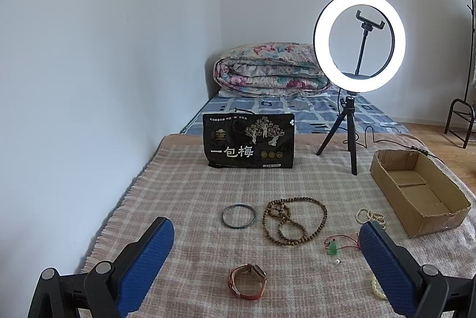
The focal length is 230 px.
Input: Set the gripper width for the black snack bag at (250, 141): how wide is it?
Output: Around 14.0 cm
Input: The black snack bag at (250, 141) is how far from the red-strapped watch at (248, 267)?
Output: Around 33.1 cm
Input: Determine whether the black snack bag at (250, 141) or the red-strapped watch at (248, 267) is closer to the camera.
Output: The red-strapped watch
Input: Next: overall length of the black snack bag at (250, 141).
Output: Around 23.3 cm
